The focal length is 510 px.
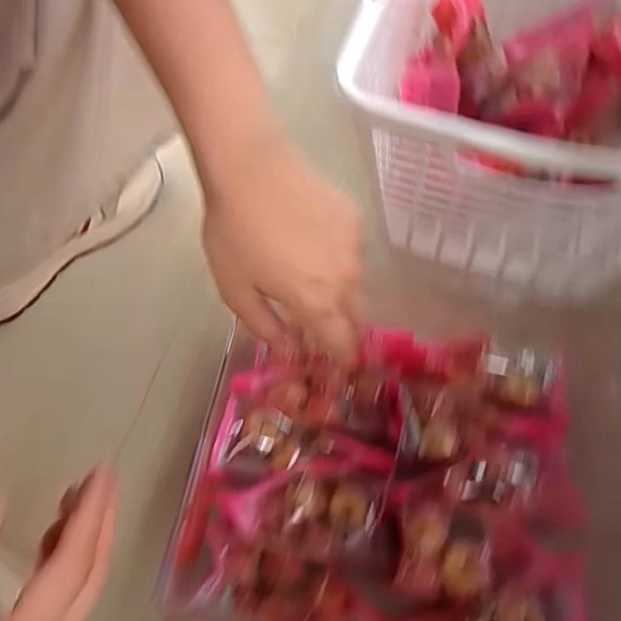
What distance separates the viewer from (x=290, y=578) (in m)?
0.376

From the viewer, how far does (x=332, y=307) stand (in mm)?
272

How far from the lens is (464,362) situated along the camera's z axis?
422mm

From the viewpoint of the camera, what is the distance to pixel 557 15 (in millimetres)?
580

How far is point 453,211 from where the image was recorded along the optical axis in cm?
50.4

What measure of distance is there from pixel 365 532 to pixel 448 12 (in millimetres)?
506

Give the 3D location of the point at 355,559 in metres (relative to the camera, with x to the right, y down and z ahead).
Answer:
(0.031, 0.169, 0.374)

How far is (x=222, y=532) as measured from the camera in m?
0.379

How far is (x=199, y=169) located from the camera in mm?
242

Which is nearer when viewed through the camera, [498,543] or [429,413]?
[498,543]

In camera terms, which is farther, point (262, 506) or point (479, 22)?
point (479, 22)

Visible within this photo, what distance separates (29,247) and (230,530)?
31.5 centimetres

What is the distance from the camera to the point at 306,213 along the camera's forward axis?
0.834 feet

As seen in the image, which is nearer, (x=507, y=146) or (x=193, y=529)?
(x=507, y=146)

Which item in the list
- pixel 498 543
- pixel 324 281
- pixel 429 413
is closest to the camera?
pixel 324 281

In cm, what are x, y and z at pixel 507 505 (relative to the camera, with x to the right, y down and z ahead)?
(13.8, 13.4, 37.6)

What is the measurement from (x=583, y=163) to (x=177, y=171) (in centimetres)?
61.4

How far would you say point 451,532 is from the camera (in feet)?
1.229

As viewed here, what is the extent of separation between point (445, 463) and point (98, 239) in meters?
0.424

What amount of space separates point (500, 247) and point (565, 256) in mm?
60

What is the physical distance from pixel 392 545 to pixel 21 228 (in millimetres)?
408

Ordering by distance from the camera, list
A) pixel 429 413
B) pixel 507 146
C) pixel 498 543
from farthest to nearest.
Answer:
1. pixel 429 413
2. pixel 498 543
3. pixel 507 146

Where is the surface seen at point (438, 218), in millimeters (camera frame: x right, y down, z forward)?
(134, -99, 530)
